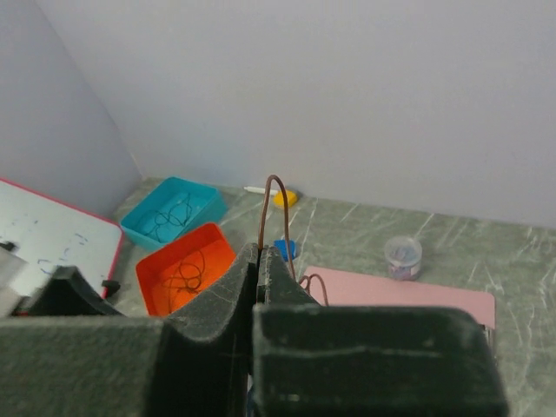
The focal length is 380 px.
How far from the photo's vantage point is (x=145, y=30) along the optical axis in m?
0.727

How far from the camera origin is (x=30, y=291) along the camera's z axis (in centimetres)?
66.9

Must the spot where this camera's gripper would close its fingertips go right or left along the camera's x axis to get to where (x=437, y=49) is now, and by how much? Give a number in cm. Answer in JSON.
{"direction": "right", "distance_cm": 22.8}

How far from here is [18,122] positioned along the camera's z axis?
0.795 metres

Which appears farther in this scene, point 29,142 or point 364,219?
point 29,142

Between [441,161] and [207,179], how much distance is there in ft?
1.898

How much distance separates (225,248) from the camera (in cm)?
79.8

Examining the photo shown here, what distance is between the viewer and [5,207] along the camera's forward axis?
729 millimetres

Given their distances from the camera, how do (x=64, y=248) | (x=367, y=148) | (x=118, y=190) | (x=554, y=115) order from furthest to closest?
(x=118, y=190) > (x=64, y=248) > (x=367, y=148) > (x=554, y=115)

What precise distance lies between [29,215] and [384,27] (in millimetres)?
739

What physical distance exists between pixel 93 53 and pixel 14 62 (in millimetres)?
155

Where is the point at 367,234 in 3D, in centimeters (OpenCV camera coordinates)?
(17.4, 5.0, 73.2)

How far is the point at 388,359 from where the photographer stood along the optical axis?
31mm

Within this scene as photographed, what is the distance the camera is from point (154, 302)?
0.740 meters

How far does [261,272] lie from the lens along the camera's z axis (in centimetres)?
11.0

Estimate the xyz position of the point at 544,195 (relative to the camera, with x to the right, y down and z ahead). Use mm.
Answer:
(431, -22, 605)

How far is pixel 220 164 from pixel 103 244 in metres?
0.319

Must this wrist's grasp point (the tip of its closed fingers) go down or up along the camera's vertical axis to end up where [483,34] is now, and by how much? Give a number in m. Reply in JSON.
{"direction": "up", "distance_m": 0.244}

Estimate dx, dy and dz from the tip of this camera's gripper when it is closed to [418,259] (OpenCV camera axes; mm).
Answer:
(231, 64, 456)

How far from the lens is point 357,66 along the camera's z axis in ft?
1.942

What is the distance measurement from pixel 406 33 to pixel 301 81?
0.634 ft

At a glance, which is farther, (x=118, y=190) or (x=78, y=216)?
(x=118, y=190)

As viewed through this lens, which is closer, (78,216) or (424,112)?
(424,112)

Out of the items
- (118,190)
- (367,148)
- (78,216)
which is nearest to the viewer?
(367,148)

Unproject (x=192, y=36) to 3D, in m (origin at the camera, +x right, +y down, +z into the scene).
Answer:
(-0.158, -0.316, 0.688)

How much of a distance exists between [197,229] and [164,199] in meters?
0.224

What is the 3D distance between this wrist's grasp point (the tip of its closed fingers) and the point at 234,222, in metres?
0.713
